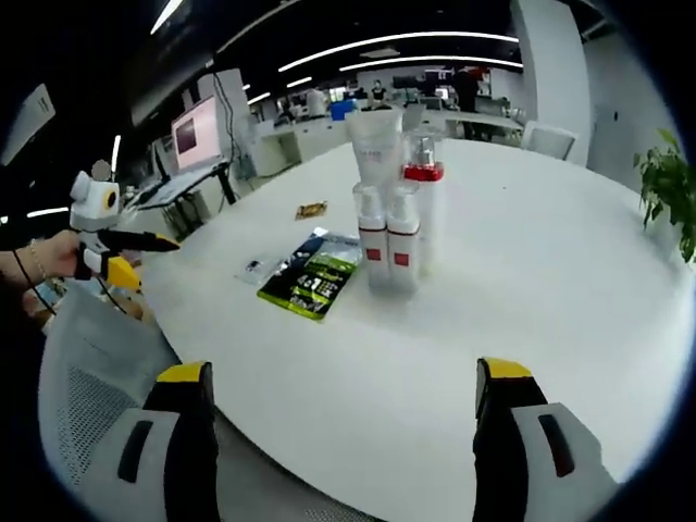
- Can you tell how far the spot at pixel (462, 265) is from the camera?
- 27 centimetres.
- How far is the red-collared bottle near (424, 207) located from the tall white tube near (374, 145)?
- 8 centimetres.
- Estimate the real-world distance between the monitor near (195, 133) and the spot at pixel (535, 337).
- 101 centimetres.
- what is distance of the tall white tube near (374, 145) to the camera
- 21 centimetres.
